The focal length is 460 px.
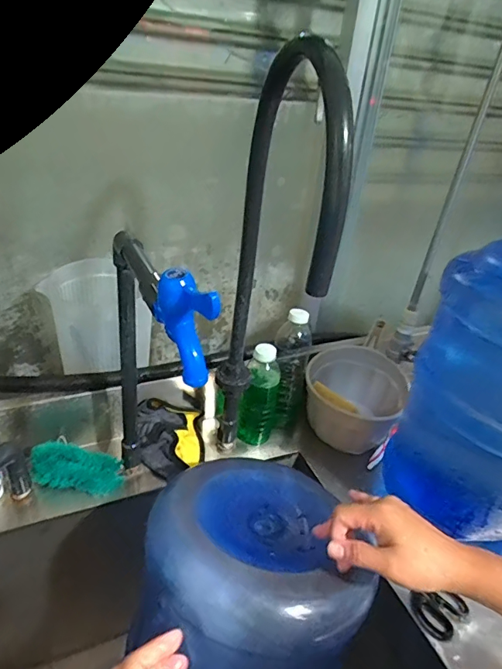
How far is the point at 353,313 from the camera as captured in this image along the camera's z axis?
100.7cm

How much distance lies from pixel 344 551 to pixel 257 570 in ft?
0.28

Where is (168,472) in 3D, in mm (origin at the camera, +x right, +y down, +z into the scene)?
(-123, 206, 691)

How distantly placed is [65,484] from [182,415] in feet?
0.67

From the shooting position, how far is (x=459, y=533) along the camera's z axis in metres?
0.58

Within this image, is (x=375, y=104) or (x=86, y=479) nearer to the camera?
(x=86, y=479)

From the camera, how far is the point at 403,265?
951mm

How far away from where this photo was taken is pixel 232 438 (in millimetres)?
744

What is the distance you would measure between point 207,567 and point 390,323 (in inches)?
26.58

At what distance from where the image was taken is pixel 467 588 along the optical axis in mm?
390

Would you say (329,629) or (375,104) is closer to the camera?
(329,629)

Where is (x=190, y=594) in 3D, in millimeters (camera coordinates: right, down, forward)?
(-56, 239, 427)

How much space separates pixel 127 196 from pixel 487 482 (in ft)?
2.01

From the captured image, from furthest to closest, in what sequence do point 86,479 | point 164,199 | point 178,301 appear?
point 164,199 → point 86,479 → point 178,301

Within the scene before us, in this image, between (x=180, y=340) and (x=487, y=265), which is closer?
(x=180, y=340)

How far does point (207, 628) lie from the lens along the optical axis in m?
0.42

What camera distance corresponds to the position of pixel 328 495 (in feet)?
1.93

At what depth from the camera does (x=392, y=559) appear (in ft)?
1.33

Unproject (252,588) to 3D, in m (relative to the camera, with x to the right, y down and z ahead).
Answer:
(0.002, 0.233, 0.424)

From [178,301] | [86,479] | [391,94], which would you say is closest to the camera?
[178,301]

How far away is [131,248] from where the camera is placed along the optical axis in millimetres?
469

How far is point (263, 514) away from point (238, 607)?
0.426 feet

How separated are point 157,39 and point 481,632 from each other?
104.7 centimetres
